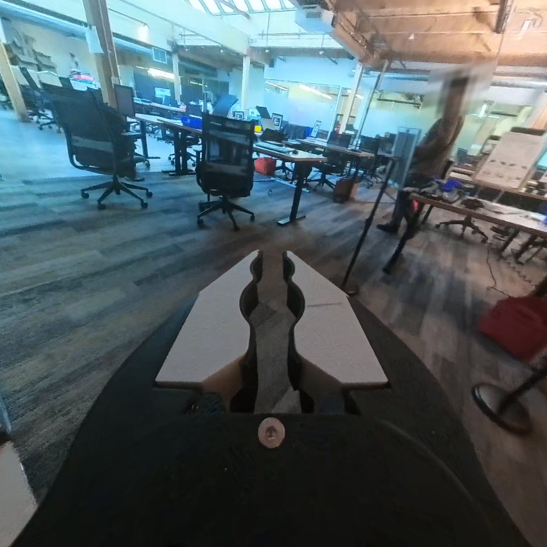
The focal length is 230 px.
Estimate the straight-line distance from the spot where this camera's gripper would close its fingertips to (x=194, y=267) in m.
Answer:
1.775

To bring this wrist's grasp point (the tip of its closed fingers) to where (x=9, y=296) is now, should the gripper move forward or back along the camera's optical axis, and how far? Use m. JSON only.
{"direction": "forward", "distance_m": 1.144}

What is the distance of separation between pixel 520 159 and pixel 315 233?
5.866 feet

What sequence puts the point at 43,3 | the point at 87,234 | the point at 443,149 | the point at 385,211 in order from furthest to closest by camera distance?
1. the point at 43,3
2. the point at 385,211
3. the point at 443,149
4. the point at 87,234

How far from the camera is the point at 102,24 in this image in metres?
2.573

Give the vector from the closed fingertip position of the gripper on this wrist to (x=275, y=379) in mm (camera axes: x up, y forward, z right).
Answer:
(-539, 990, 11)

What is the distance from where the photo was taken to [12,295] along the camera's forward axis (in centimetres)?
130.6

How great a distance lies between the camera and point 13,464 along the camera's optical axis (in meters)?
0.741

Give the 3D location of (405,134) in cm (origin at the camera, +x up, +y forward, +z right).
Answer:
(79.4, 131.5, 75.8)

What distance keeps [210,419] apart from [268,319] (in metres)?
1.441

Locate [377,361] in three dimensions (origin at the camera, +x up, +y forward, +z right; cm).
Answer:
(-2.7, 7.0, 3.2)

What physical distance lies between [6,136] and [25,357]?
5.676m

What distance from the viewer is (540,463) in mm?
1007

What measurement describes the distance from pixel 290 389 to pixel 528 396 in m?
1.361

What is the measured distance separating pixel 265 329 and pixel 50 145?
5546mm

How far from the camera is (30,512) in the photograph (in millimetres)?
665

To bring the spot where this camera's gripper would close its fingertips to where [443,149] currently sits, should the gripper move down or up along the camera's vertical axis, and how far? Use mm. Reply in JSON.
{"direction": "up", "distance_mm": 1159}

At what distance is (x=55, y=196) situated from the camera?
2.470m

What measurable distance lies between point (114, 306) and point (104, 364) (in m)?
0.402

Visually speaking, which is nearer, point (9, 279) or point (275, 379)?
point (275, 379)

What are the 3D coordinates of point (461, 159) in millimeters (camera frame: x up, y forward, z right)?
(2449, 4925, 4026)

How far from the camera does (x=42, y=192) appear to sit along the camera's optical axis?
251.5cm

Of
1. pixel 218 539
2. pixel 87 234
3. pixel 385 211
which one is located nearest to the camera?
pixel 218 539

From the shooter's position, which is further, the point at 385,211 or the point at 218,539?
the point at 385,211

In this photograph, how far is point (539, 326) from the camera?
139.9cm

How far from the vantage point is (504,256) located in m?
3.106
